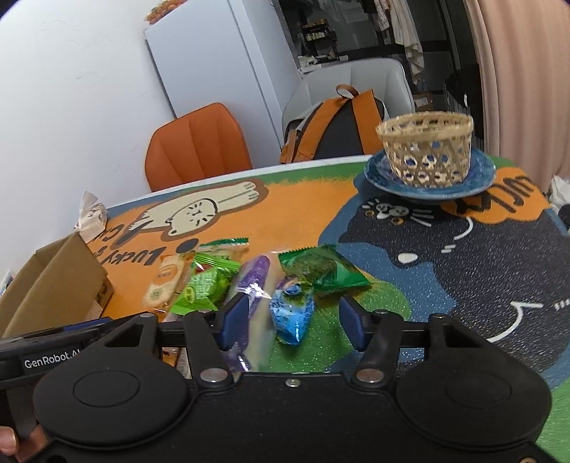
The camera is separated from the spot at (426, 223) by 24.5cm.
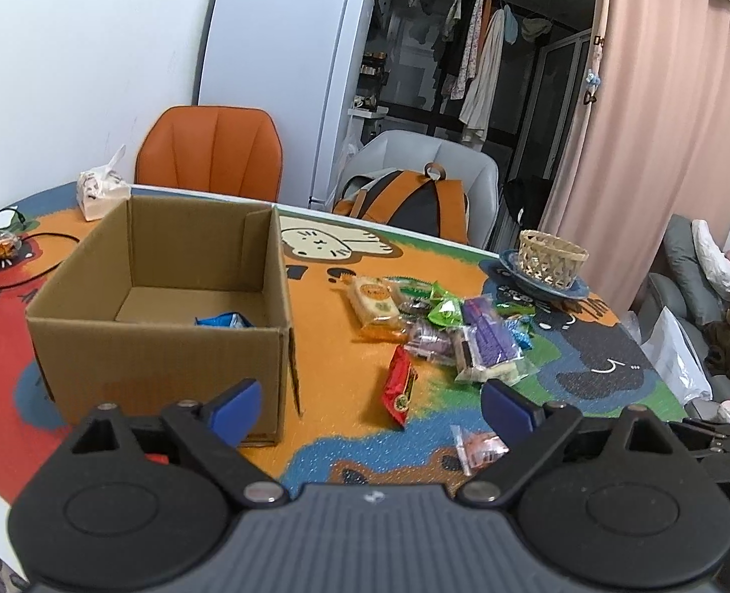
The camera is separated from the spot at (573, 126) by 143.4cm.
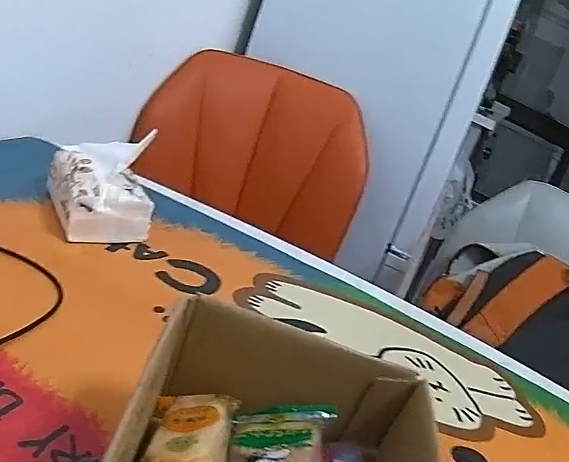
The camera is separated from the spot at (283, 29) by 126.1cm.
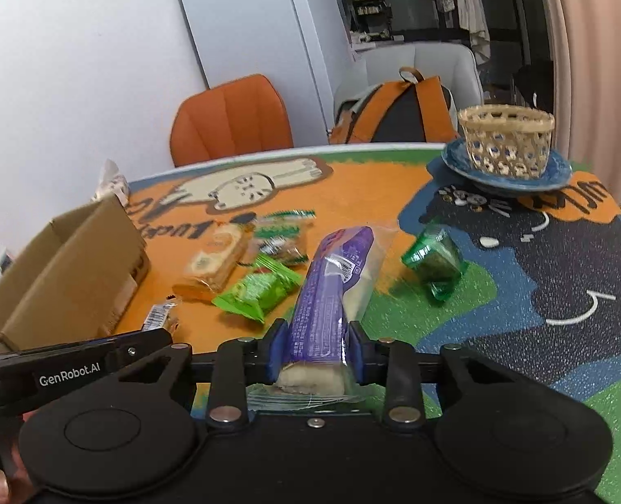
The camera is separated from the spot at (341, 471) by 4.2cm.
